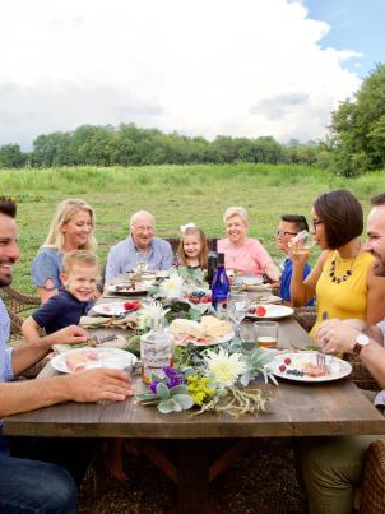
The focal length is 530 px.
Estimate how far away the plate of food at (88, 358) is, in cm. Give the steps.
Endpoints: (50, 360), (137, 359)
Physical size ~ 34.4 cm
Apparent size = sqrt((137 - 50)**2 + (360 - 359)**2) = 87 px
Distance from the camera = focal length * physical size / apparent size = 530 * 34.4 / 87 = 209.6 cm
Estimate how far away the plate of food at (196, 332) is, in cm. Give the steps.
Endpoints: (168, 329), (233, 329)
Physical size ~ 28.3 cm
Apparent size = 233 - 168 = 65 px
Distance from the camera = focal length * physical size / apparent size = 530 * 28.3 / 65 = 230.8 cm
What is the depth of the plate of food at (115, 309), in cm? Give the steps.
Endpoints: (91, 309), (140, 308)
Physical size ~ 29.4 cm
Apparent size = sqrt((140 - 91)**2 + (309 - 308)**2) = 49 px
Distance from the camera = focal length * physical size / apparent size = 530 * 29.4 / 49 = 318.0 cm
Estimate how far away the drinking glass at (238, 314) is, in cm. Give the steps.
Endpoints: (243, 293), (236, 335)
Physical size ~ 20.2 cm
Apparent size = sqrt((243 - 236)**2 + (335 - 293)**2) = 43 px
Distance from the camera = focal length * physical size / apparent size = 530 * 20.2 / 43 = 249.0 cm
